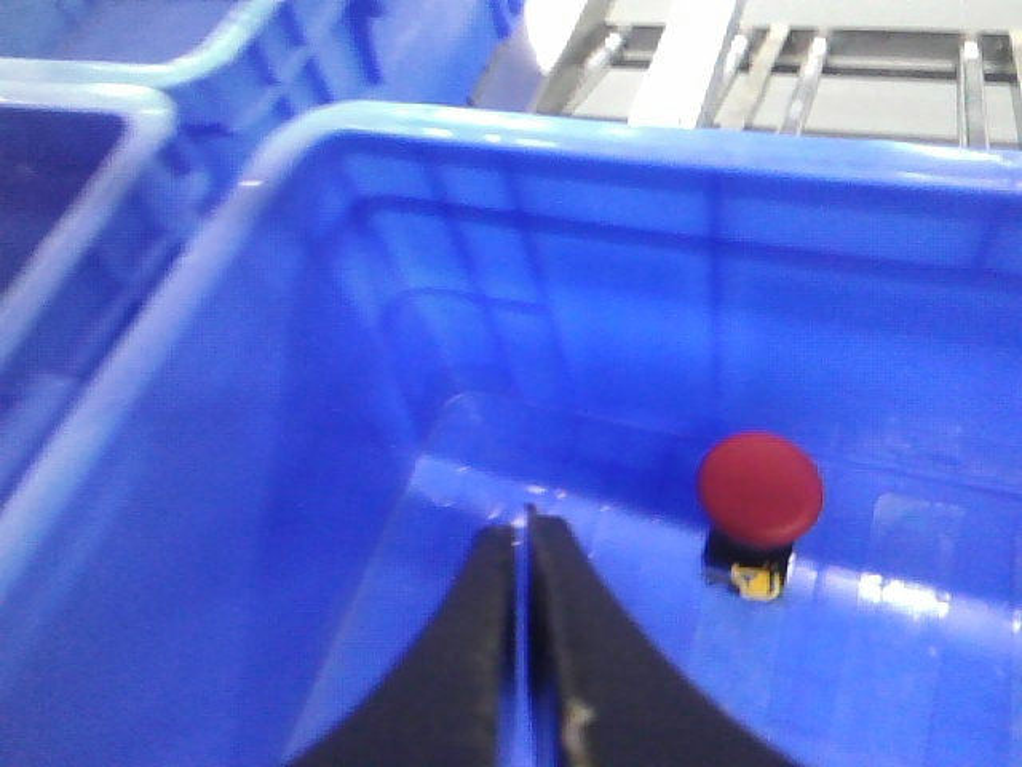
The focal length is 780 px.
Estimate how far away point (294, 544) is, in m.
0.29
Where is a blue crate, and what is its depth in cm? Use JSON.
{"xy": [444, 318], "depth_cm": 34.1}
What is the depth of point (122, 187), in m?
0.27
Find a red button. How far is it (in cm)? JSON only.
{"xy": [760, 486], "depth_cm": 25.7}
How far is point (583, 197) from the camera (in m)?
0.25
